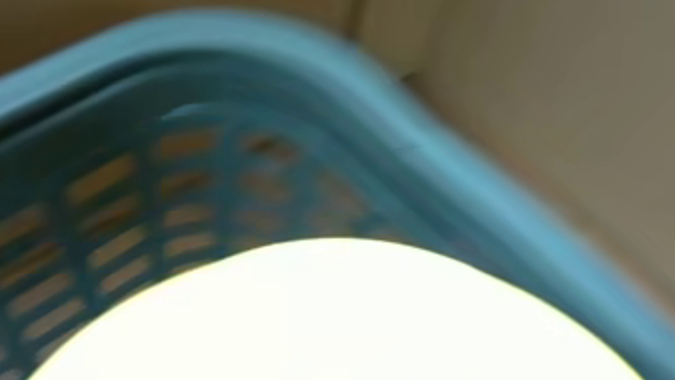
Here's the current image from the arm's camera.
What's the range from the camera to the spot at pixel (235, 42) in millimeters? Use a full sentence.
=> Relative to the camera, the spot at pixel (235, 42) sits at a depth of 243 mm.
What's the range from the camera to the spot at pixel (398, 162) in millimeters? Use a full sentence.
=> Relative to the camera, the spot at pixel (398, 162) sits at a depth of 228 mm.
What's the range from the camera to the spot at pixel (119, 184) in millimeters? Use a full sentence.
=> Relative to the camera, the spot at pixel (119, 184) sits at a depth of 253 mm.
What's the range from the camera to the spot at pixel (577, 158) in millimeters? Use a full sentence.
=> Relative to the camera, the spot at pixel (577, 158) sits at a depth of 568 mm.
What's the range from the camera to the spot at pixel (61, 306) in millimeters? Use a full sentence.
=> Relative to the camera, the spot at pixel (61, 306) sits at a depth of 276 mm.
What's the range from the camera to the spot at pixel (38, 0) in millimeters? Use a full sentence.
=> Relative to the camera, the spot at pixel (38, 0) sits at a depth of 338 mm.
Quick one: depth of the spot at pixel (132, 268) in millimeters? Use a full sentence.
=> The spot at pixel (132, 268) sits 298 mm from the camera.
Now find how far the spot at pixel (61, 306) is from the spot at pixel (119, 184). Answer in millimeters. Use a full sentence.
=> The segment joining the spot at pixel (119, 184) and the spot at pixel (61, 306) has a length of 66 mm.
